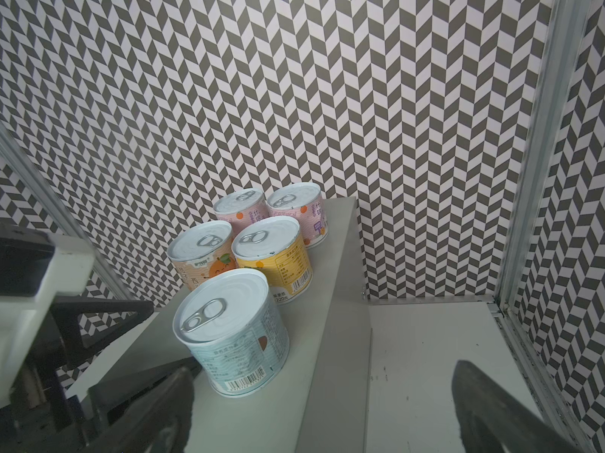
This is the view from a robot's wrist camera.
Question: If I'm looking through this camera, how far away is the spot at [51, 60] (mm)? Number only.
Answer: 587

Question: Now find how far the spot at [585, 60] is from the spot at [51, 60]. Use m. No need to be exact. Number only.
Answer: 0.96

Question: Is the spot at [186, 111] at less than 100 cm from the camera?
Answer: Yes.

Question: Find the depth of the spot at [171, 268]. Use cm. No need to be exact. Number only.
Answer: 83

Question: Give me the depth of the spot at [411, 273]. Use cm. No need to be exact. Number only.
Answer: 64

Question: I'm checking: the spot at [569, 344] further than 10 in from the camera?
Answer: Yes.

